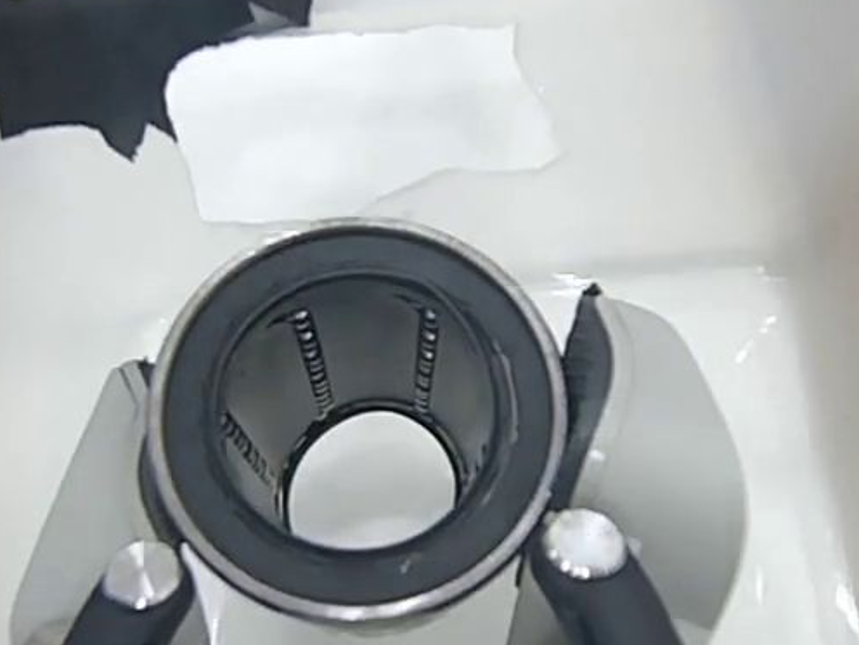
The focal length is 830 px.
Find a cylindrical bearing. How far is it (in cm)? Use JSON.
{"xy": [213, 503], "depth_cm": 9.9}
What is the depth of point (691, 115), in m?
0.166
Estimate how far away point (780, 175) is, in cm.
18.7
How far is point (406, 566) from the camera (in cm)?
9.7
